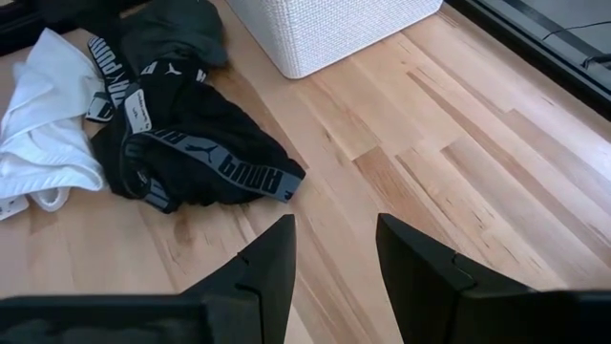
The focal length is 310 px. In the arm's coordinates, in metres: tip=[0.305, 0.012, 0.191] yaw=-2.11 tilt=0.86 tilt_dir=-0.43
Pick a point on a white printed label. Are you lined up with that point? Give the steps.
White printed label: at (136, 111)
Where the gripper would land if it went straight down: (350, 295)
Error right in the image: about -0.230 m
Error up in the image: about 0.193 m
Image right, in the arm's axes = (cos(yaw), sin(yaw)) = (cos(-2.11), sin(-2.11)) = (-0.513, -0.858)
Image up, in the arm's axes = (-sin(yaw), cos(yaw)) = (0.858, -0.513)
Move = error right * image right + error up * image up = -0.230 * (-0.513, -0.858) + 0.193 * (0.858, -0.513) = (0.284, 0.098) m
Goal = tip + move = (0.305, 0.012) + (0.284, 0.098) = (0.589, 0.110) m
Length of the move = sqrt(0.284^2 + 0.098^2) = 0.300 m
Lined up (within 0.02 m)? 0.300 >= 0.02, so no
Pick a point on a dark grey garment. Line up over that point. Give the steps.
Dark grey garment: at (175, 29)
Where the gripper would land if it went straight down: (350, 295)
Error right in the image: about -0.211 m
Error up in the image: about 0.325 m
Image right, in the arm's axes = (cos(yaw), sin(yaw)) = (cos(-2.11), sin(-2.11)) = (-0.513, -0.858)
Image up, in the arm's axes = (-sin(yaw), cos(yaw)) = (0.858, -0.513)
Move = error right * image right + error up * image up = -0.211 * (-0.513, -0.858) + 0.325 * (0.858, -0.513) = (0.387, 0.014) m
Goal = tip + move = (0.305, 0.012) + (0.387, 0.014) = (0.692, 0.026) m
Length of the move = sqrt(0.387^2 + 0.014^2) = 0.387 m
Already lined up (within 0.02 m)? 0.387 >= 0.02, so no
